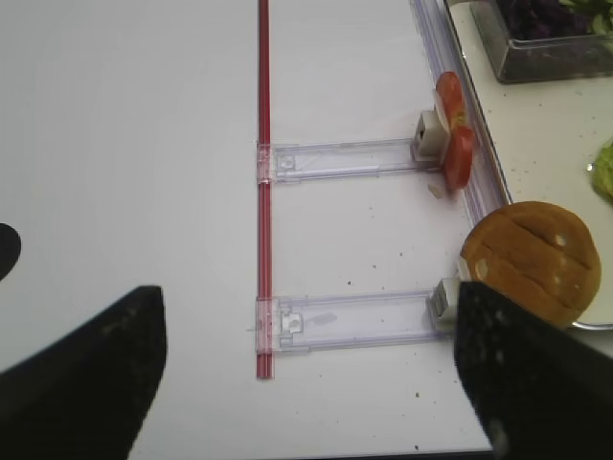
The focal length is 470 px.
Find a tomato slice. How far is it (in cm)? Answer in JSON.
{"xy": [458, 158], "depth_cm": 33.7}
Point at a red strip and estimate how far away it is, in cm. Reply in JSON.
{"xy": [264, 243], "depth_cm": 36.3}
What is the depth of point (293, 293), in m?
0.341
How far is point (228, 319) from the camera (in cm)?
33.3
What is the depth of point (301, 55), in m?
0.470
